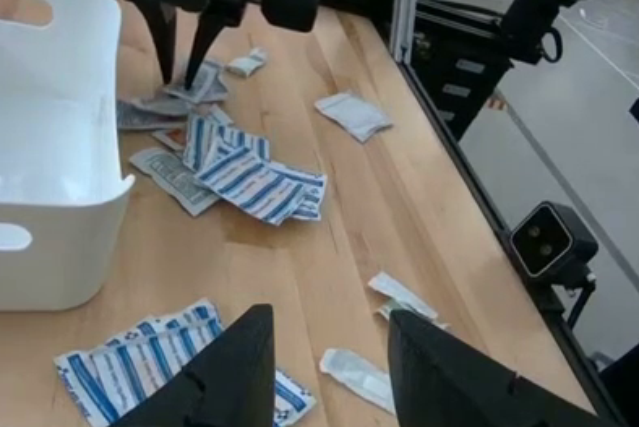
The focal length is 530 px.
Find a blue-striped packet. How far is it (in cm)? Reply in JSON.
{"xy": [258, 190], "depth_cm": 35.4}
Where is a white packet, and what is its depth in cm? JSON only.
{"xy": [344, 364], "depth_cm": 29.0}
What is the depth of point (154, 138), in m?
0.37
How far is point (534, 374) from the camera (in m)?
0.33
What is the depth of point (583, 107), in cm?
312.9
